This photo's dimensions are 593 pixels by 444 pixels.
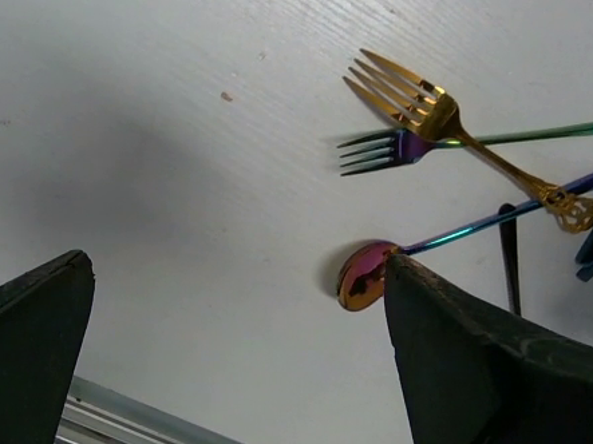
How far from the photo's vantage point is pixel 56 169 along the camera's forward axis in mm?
285

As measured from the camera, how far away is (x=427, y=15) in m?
0.291

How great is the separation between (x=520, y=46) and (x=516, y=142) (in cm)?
5.7

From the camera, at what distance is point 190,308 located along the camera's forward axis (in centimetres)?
33.4

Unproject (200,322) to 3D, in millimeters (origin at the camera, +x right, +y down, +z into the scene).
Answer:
(-63, 65, 340)

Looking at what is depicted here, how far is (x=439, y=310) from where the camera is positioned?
0.345ft

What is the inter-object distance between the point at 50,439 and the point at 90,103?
0.662 feet

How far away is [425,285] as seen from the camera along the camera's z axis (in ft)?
0.385

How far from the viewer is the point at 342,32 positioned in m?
0.286

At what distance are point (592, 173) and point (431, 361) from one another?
29.4 cm

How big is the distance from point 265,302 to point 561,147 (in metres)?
0.210

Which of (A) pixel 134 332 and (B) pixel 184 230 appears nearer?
(B) pixel 184 230

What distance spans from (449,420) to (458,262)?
267mm

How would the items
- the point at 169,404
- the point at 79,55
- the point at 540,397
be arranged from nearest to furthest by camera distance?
the point at 540,397 → the point at 79,55 → the point at 169,404

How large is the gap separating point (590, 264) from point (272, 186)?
0.230 meters

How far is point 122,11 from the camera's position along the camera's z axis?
26.1 cm

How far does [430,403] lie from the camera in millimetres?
113

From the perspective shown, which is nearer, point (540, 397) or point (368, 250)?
point (540, 397)

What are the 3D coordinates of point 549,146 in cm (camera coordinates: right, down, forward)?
(15.7, -4.7, 33.6)

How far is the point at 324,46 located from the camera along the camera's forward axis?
28.7 cm

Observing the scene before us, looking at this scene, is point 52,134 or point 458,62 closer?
point 52,134

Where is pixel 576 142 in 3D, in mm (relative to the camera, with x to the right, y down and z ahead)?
(174, -50, 339)

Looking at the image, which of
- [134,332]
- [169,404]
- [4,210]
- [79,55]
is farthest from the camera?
[169,404]
